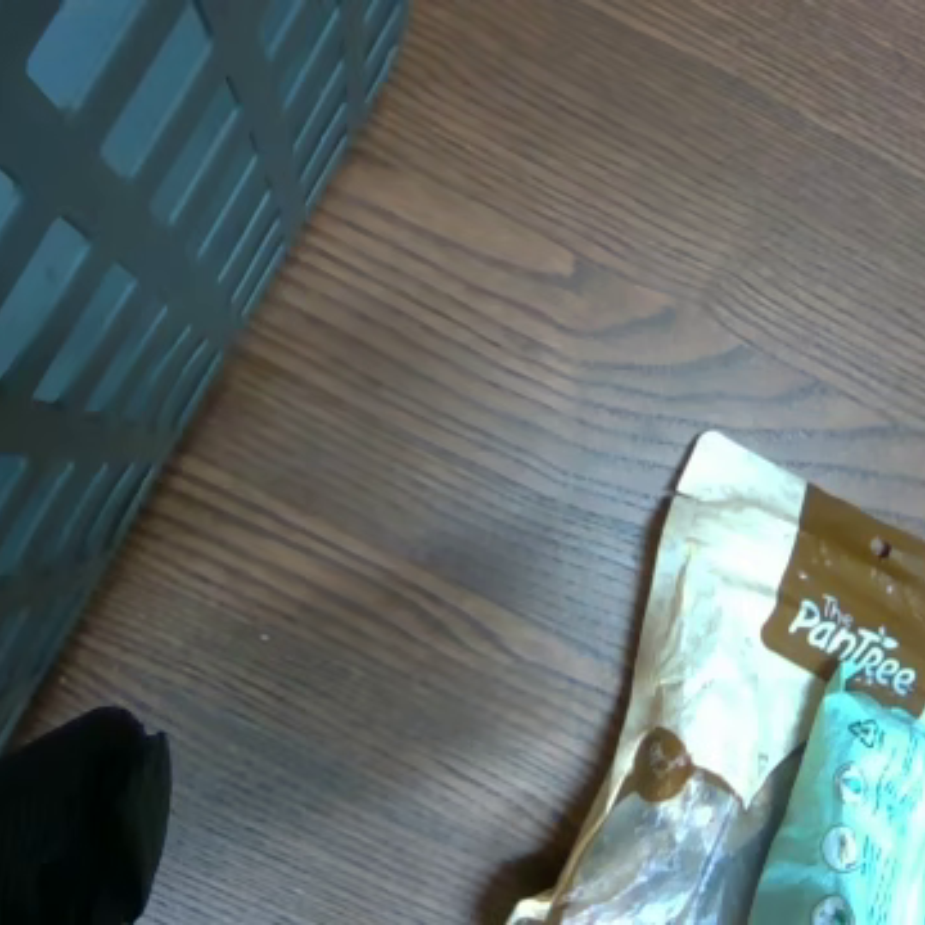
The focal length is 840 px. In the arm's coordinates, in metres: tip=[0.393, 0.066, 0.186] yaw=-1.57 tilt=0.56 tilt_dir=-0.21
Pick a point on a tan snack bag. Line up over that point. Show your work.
Tan snack bag: at (810, 671)
Spot straight below the gripper: (478, 612)
Error right in the picture ≈ 0.110 m
Error up in the picture ≈ -0.017 m
Picture right, in the arm's axes = (cos(yaw), sin(yaw)) = (cos(-1.57), sin(-1.57)) = (0.001, -1.000)
Picture up, in the arm's axes = (-sin(yaw), cos(yaw)) = (1.000, 0.001)
Move = error right · picture right + error up · picture up = 0.110 · (0.001, -1.000) + (-0.017) · (1.000, 0.001) = (-0.017, -0.110) m
Goal = tip + move = (0.393, 0.066) + (-0.017, -0.110) = (0.376, -0.044) m
Length of the move = √((-0.017)² + (-0.110)²) = 0.111 m
Lined up already (within 0.02 m)? 0.111 ≥ 0.02, so no
